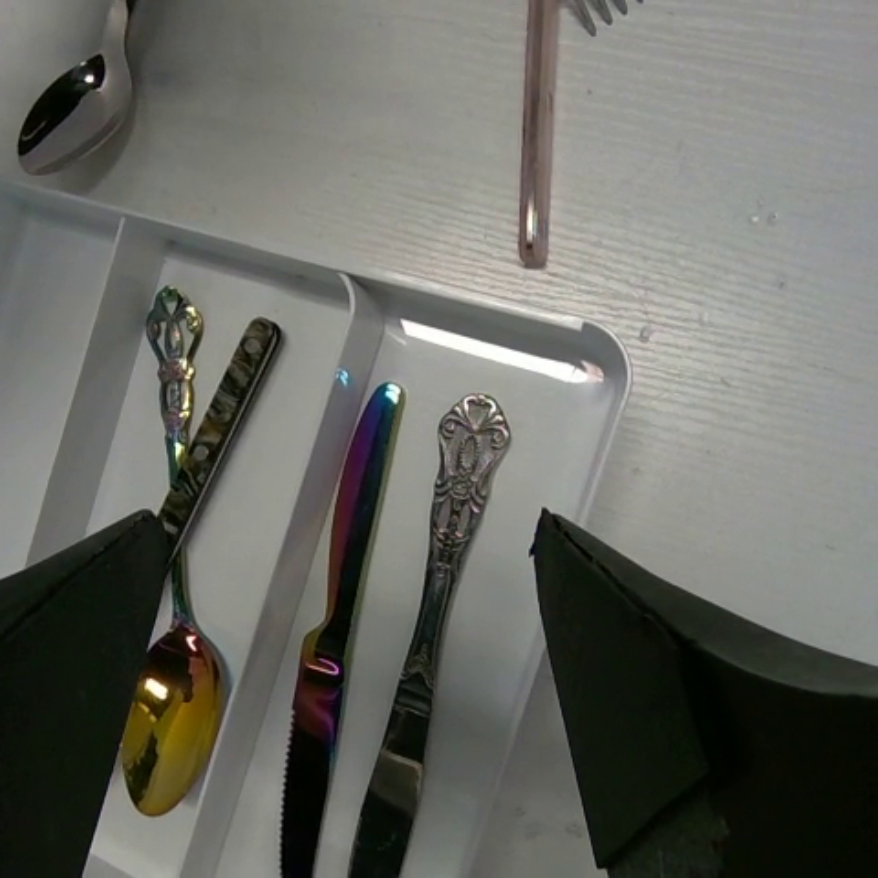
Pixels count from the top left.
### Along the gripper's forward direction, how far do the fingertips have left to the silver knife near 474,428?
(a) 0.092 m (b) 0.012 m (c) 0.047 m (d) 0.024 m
a

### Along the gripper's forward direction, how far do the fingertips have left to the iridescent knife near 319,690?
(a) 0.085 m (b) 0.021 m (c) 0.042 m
b

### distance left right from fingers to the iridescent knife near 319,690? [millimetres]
17 mm to the left.

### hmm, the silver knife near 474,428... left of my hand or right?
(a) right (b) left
a

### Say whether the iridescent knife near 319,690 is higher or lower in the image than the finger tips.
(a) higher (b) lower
b

